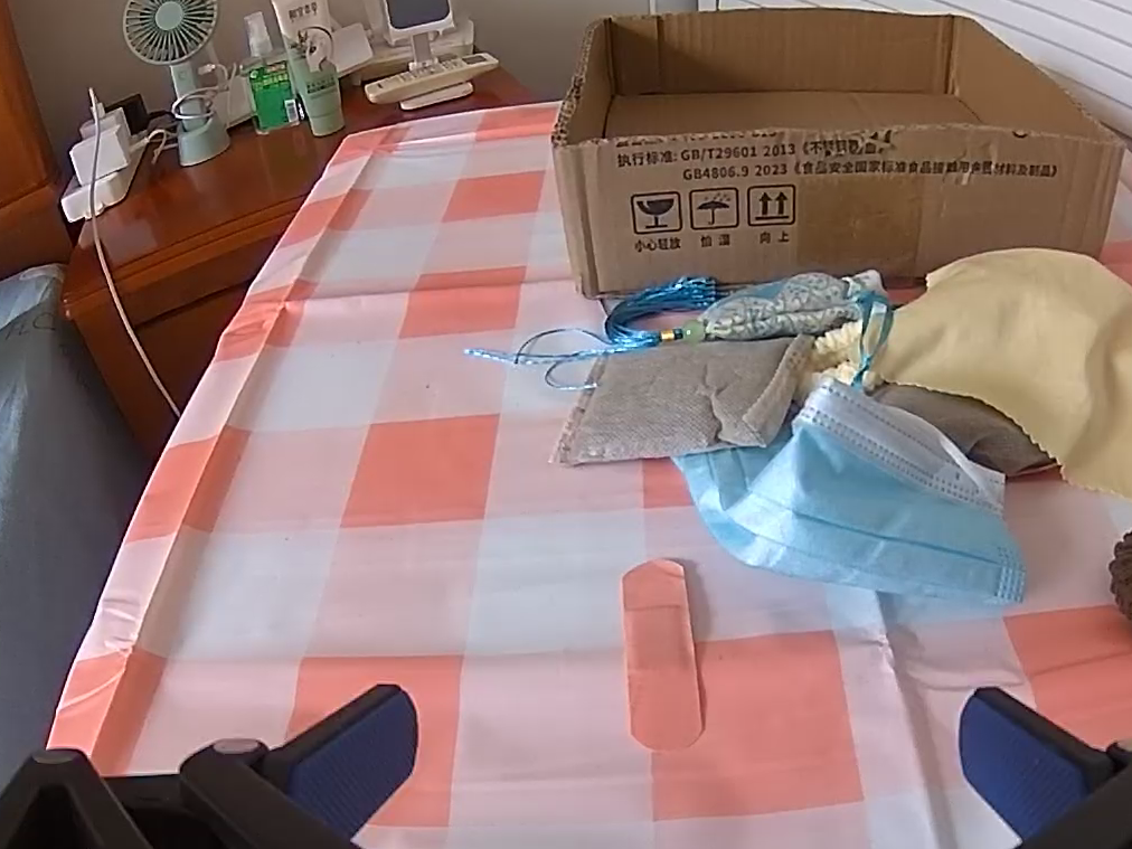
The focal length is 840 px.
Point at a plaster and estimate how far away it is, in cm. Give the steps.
Pixel: (661, 669)
Endpoints: (624, 659), (696, 654)
Size in pixels = sqrt((696 - 624)^2 + (659 - 654)^2) = 72 px
Real size: about 2.1 cm
Depth = focal length * real size / size in pixels = 840 * 2.1 / 72 = 24.5 cm
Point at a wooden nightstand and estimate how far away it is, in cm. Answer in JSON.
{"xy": [219, 205], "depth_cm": 61.6}
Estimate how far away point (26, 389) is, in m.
0.502
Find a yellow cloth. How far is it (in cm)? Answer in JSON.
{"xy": [1047, 361], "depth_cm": 28.7}
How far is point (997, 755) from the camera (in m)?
0.118
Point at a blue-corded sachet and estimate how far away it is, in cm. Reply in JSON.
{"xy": [767, 311], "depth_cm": 30.9}
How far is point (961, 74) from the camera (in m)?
0.504
